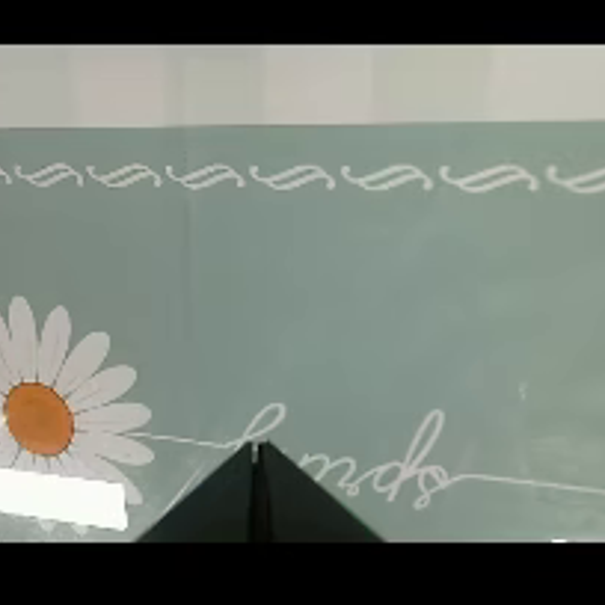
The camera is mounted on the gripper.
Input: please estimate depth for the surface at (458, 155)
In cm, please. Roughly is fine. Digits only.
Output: 26
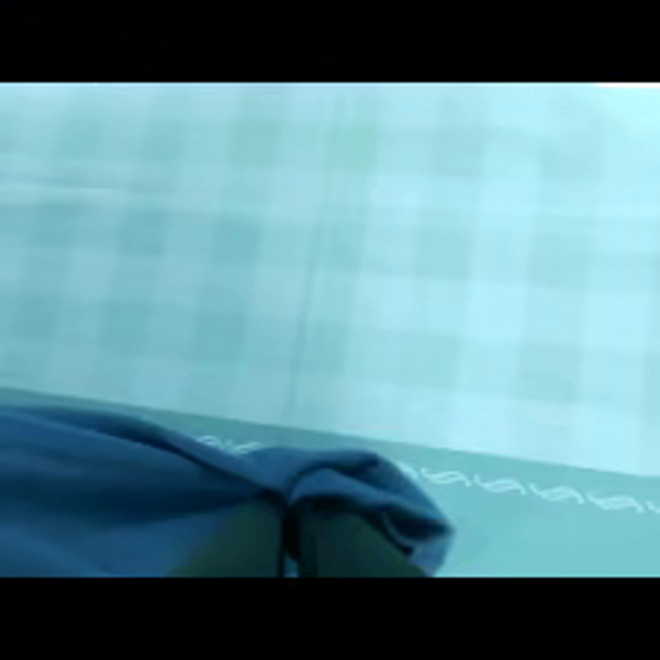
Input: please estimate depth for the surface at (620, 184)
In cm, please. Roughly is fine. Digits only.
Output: 49
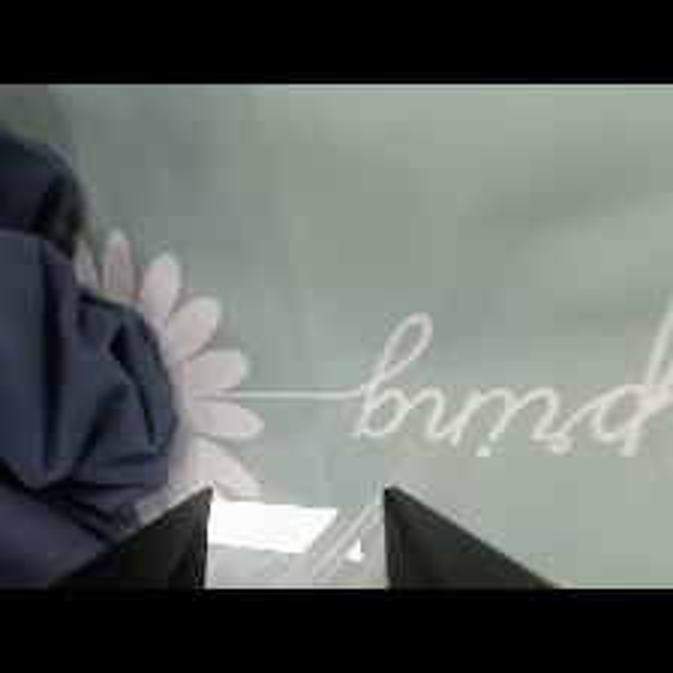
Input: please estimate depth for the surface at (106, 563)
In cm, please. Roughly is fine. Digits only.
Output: 14
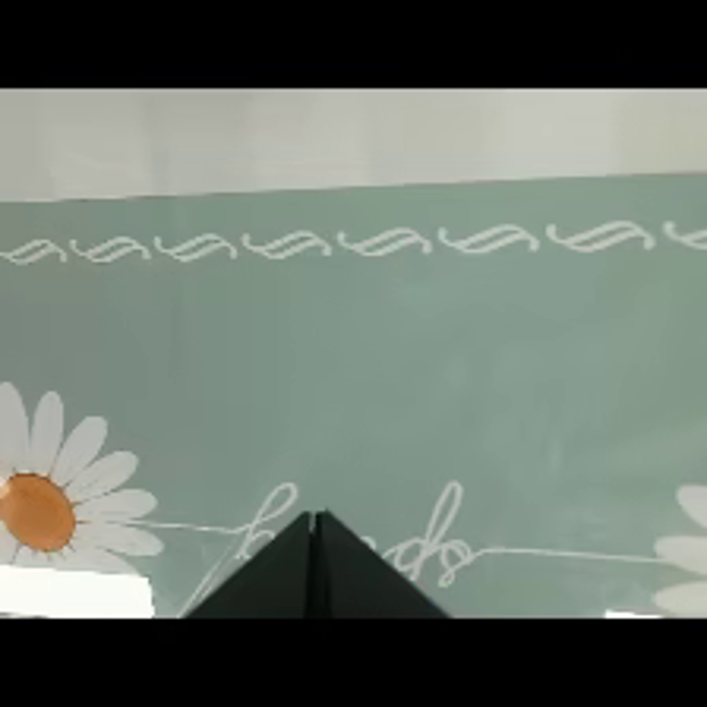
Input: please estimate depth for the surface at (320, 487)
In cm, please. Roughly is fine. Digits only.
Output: 30
